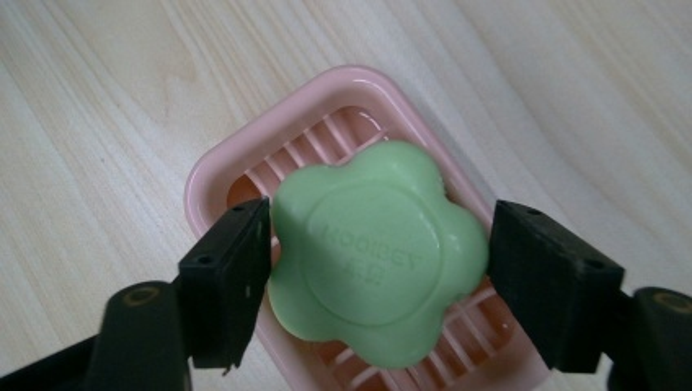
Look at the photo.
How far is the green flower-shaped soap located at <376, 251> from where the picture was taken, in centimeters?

Looks like 9.6 cm.

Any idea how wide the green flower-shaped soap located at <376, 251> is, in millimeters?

59 mm, roughly.

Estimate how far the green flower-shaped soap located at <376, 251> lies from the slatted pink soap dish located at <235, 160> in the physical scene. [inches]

I get 2.3 in.

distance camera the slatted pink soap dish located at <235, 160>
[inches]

Approximately 4.8 in.

